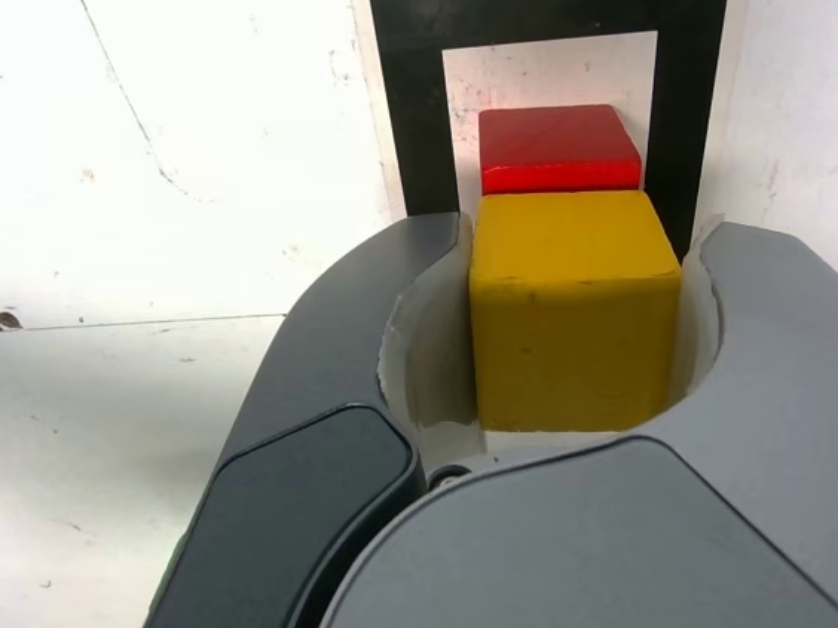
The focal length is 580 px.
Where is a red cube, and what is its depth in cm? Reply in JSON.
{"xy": [559, 147], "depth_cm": 15.1}
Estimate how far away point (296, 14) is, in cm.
16.0
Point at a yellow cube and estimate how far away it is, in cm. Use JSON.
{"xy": [571, 305], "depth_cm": 10.6}
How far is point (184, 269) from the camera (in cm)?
21.1
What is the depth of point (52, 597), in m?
0.36
